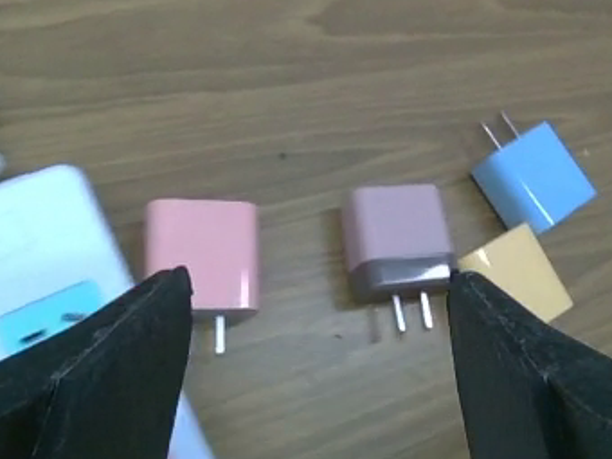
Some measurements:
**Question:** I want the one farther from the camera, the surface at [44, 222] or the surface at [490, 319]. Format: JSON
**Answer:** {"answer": "surface at [44, 222]"}

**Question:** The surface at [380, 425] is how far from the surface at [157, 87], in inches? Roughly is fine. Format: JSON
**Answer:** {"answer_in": 7}

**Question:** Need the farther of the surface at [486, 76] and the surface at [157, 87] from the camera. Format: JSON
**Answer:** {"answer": "surface at [486, 76]"}

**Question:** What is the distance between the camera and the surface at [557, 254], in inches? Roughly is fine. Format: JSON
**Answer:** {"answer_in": 13}

